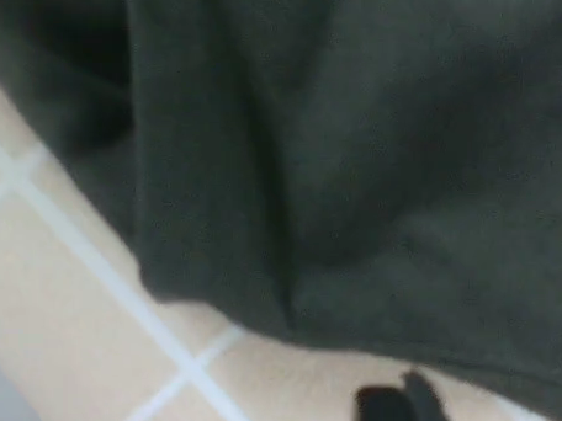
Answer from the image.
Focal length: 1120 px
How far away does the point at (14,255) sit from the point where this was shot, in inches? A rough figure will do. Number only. 8
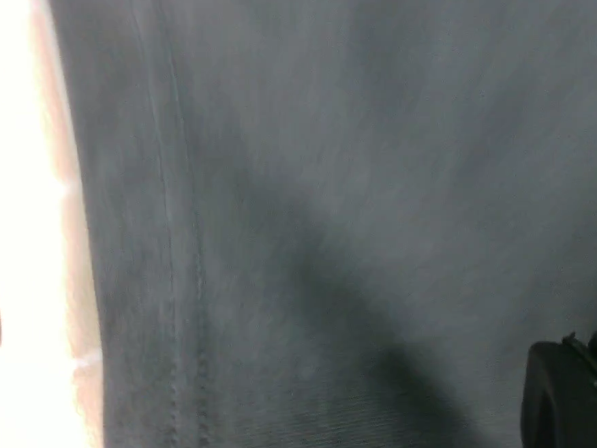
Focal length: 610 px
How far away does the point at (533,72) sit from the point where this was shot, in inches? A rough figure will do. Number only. 5
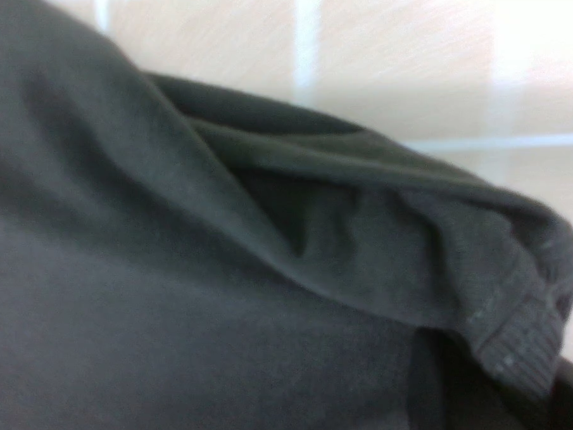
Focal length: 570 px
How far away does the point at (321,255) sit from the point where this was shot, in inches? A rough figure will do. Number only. 5
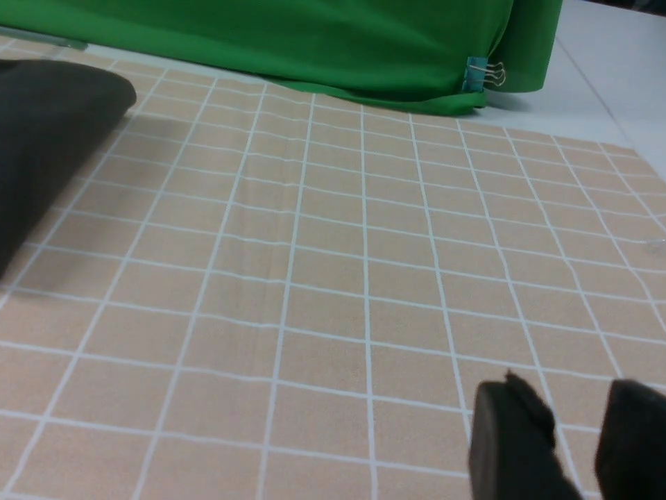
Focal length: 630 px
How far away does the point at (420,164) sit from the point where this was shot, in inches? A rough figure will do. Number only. 21
